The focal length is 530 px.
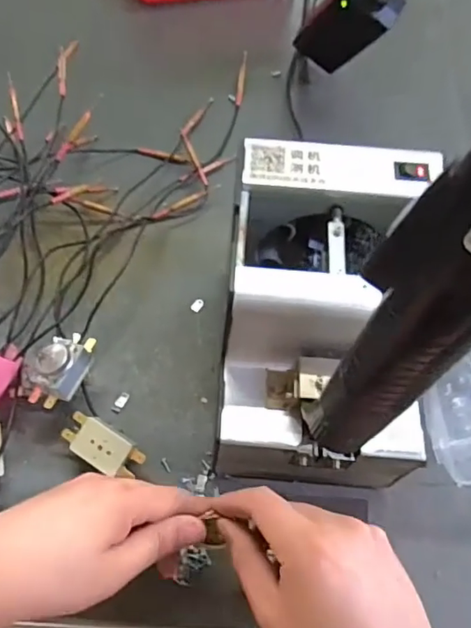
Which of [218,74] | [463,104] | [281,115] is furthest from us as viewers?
[463,104]

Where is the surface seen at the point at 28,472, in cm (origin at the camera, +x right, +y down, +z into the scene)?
(-15.0, 11.5, 36.6)

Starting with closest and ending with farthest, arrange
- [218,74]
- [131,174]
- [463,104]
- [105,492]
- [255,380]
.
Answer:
[105,492], [255,380], [131,174], [218,74], [463,104]

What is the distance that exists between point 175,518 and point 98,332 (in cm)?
19.0

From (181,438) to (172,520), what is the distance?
10.9 cm

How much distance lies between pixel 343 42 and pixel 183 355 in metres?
0.300

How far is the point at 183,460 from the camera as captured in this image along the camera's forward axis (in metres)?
0.383

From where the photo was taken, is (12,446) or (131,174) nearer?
(12,446)

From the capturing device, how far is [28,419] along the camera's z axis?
1.283 ft

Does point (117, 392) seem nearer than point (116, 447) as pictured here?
No

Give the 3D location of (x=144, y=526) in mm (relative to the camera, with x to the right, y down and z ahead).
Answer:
(-51, 118, 282)

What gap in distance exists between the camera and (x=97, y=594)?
0.254m

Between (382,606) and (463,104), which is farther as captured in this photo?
(463,104)

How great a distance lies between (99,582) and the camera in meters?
0.254

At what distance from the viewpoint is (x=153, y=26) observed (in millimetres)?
649

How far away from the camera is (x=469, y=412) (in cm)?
42.2

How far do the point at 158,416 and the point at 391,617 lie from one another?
21.8cm

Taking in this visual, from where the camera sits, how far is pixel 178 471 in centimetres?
37.7

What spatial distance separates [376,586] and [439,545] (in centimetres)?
15.1

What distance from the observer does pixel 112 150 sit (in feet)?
1.729

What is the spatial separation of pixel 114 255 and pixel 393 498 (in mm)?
296

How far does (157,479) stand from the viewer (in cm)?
37.2

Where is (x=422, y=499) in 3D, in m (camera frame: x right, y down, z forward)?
(0.134, 0.135, 0.387)
